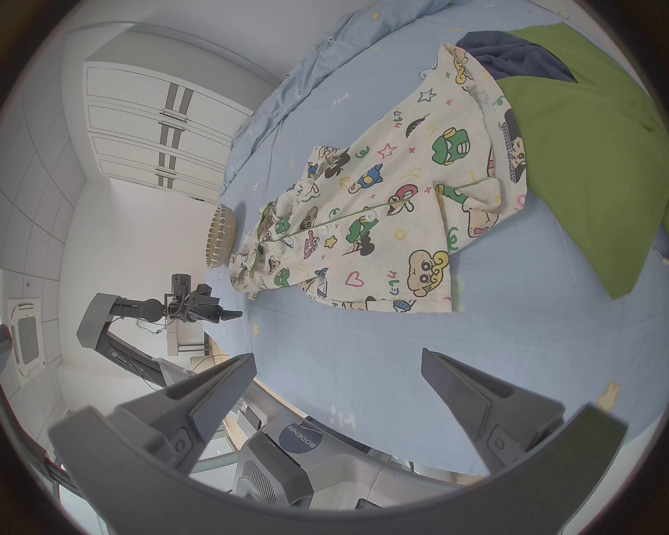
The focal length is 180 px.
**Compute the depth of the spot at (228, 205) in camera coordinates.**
0.878 m

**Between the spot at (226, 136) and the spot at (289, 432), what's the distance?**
1.810 m

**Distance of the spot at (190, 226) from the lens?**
2.286 m

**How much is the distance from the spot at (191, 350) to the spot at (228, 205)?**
3.055 m

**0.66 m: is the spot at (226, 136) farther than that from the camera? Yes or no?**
yes

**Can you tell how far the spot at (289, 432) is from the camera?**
0.255 m

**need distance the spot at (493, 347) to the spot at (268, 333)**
0.398 m

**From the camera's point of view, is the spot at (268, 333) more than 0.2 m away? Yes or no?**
yes

